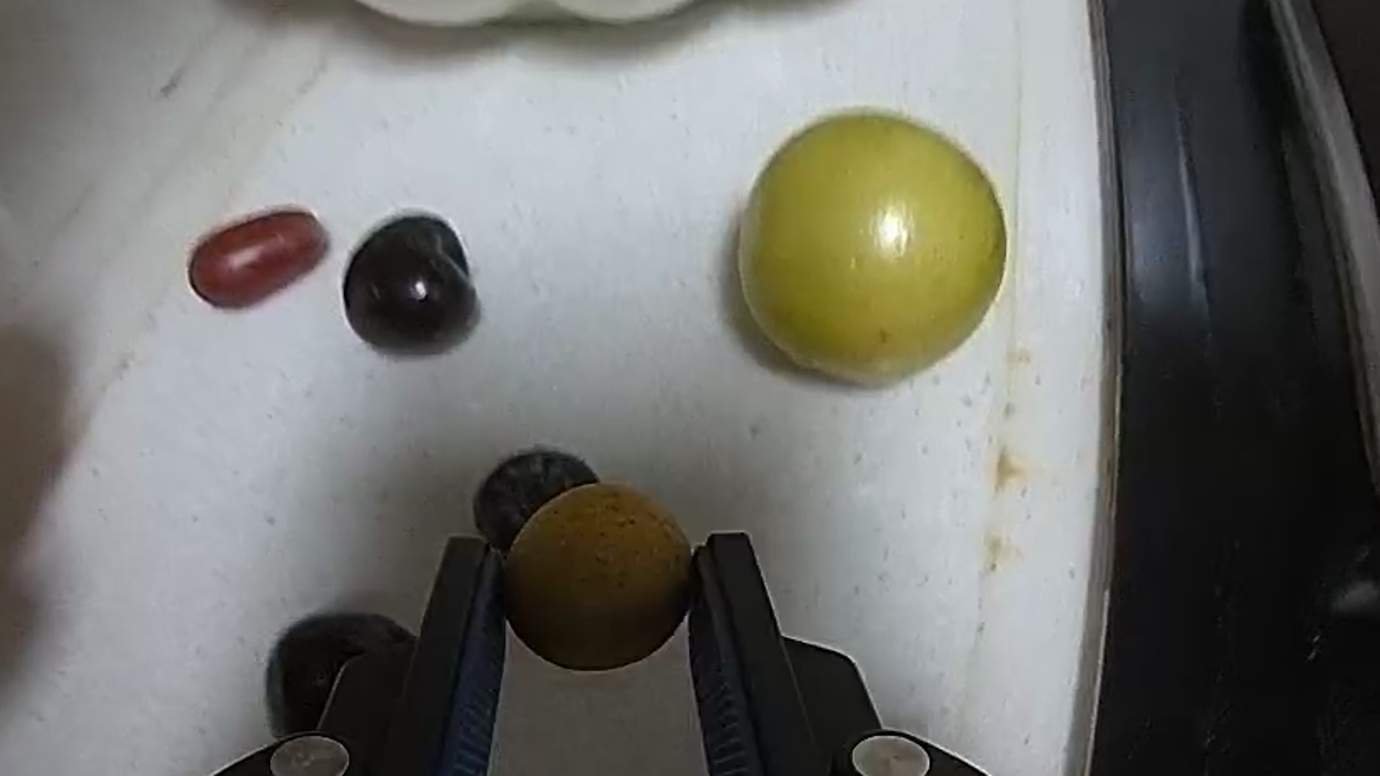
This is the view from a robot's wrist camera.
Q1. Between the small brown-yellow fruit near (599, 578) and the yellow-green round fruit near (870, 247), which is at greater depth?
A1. The yellow-green round fruit is more distant.

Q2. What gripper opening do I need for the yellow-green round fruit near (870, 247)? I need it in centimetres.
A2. I'd estimate 4.6 cm.

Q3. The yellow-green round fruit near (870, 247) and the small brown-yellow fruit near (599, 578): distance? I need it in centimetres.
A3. Estimated: 7.7 cm.

